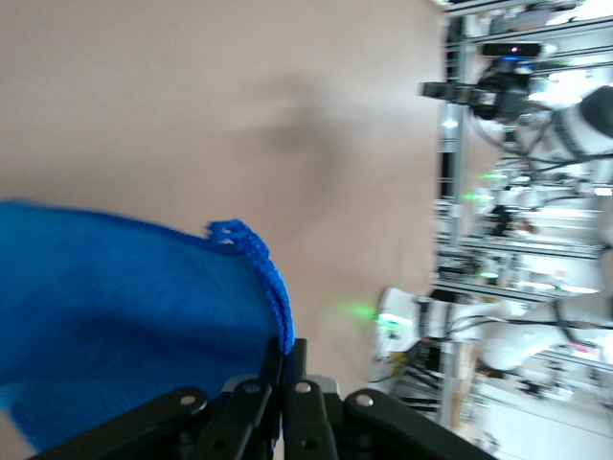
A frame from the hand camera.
<question>Please tell me the depth of the towel at column 124, row 307 as seen from the camera. Measure in centimeters.</question>
<answer>17.8</answer>
<question>Q: distance between the spot at column 401, row 250 and the towel at column 124, row 307 (centimeters)?</question>
<answer>117.0</answer>
<question>which of the spot at column 306, row 29 and the spot at column 377, row 226 does the camera see from farther away</question>
<answer>spot at column 377, row 226</answer>
<question>For this image, determine the depth of the spot at column 392, row 263. Measure in centimeters.</question>
<answer>120.3</answer>
